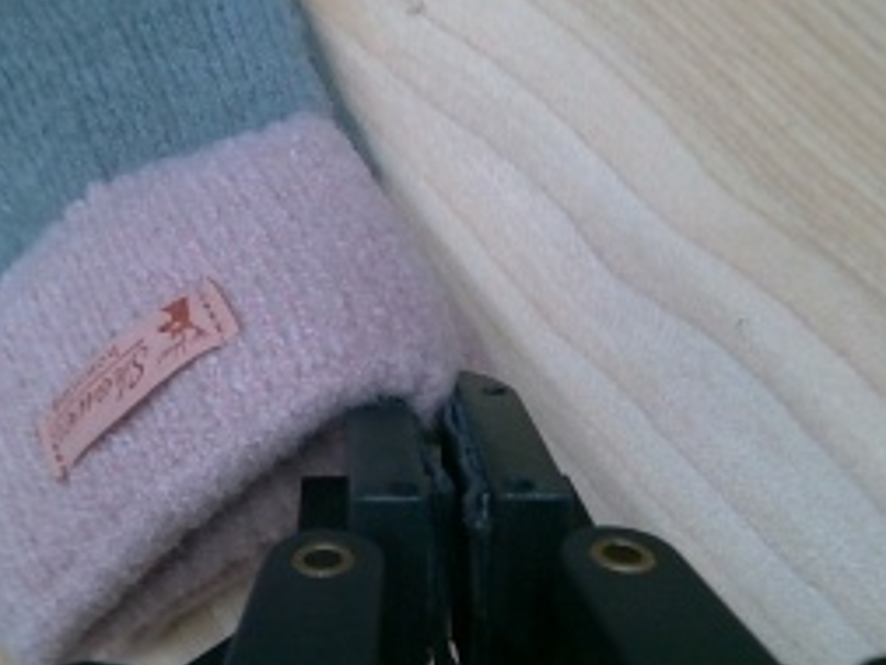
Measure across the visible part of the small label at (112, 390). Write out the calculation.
Actual size ~ 3.1 cm
Edge pixels: (45, 447), (222, 299)
Size in pixels = sqrt((222 - 45)**2 + (447 - 299)**2) = 231 px
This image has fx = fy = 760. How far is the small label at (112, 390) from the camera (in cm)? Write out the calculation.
Distance from the camera = focal length * actual size / size in pixels = 760 * 3.1 / 231 = 10.2 cm
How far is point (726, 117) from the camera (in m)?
0.145
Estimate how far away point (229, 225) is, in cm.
11.4
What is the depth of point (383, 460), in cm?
8.4
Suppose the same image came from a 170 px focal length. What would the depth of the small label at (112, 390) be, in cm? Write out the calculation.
Distance from the camera = focal length * actual size / size in pixels = 170 * 3.1 / 231 = 2.3 cm
